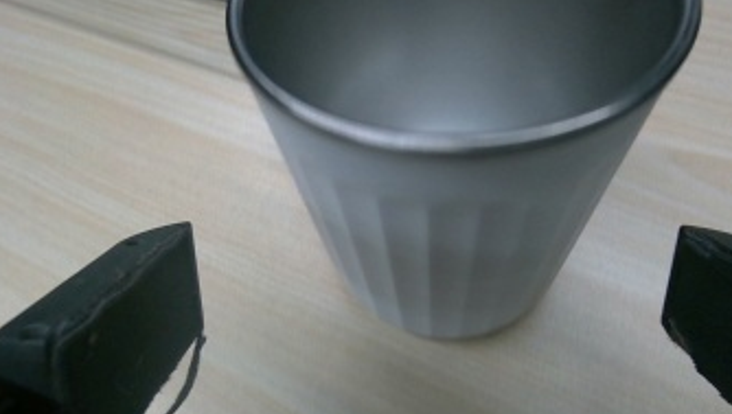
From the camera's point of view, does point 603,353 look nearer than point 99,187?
Yes

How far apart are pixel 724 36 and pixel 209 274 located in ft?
0.828

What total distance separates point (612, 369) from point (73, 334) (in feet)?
0.483

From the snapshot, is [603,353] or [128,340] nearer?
[128,340]

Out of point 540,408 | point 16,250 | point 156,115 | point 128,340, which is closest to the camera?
point 128,340

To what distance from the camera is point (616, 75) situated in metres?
0.112

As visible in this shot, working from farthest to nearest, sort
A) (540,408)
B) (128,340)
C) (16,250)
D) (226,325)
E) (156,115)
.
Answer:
1. (156,115)
2. (16,250)
3. (226,325)
4. (540,408)
5. (128,340)

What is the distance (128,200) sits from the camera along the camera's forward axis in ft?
0.671

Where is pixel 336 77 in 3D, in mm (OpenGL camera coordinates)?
(-8, 38, -140)

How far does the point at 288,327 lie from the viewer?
16.6 centimetres

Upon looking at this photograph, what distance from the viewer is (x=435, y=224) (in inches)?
3.65

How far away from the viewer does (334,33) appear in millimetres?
132

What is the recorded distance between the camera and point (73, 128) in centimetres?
23.1

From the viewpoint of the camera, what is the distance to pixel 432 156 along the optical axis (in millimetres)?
75

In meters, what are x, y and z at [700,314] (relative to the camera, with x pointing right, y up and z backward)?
(0.055, -0.018, -0.075)

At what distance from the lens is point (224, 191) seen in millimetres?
201

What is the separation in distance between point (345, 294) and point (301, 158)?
0.283 ft

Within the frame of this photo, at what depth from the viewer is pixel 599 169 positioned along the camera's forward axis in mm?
89

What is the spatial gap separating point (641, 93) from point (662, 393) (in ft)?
0.362

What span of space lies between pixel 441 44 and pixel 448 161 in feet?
0.271

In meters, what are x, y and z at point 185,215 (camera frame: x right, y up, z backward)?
(-0.073, -0.004, -0.197)

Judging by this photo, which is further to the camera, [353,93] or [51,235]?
[51,235]

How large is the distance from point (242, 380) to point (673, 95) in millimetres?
208
